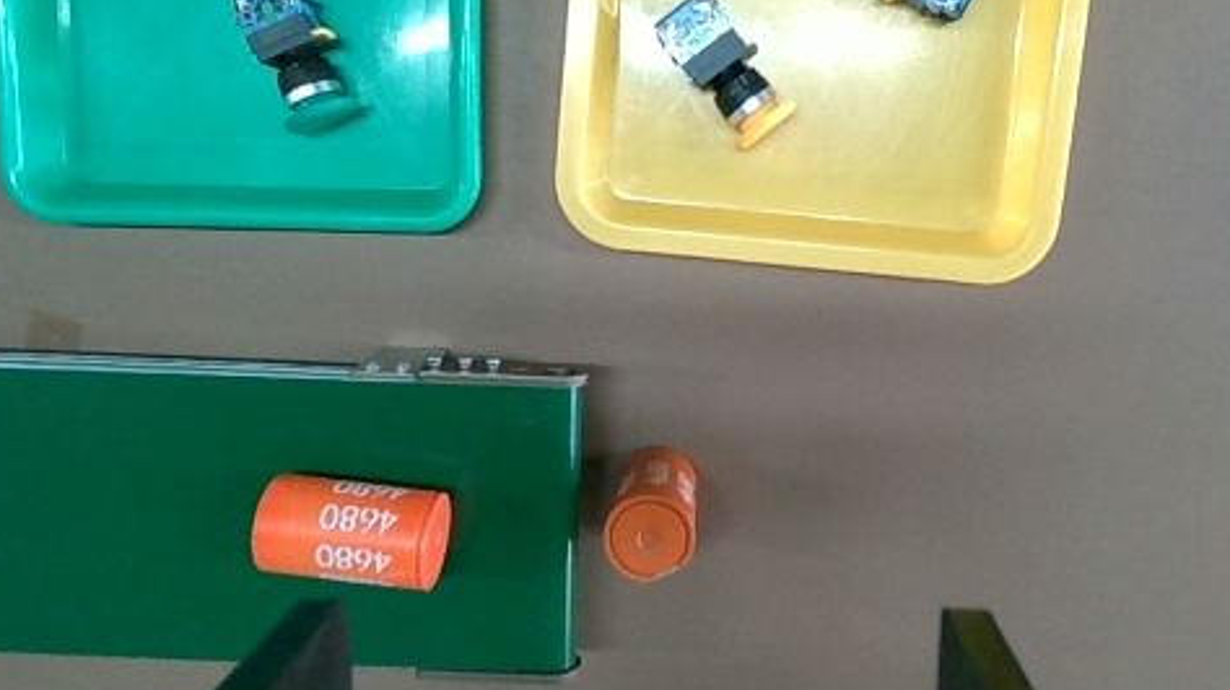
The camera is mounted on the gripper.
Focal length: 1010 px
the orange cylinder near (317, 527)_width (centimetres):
4.5
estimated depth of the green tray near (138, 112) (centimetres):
54.3
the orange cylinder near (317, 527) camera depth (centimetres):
47.6
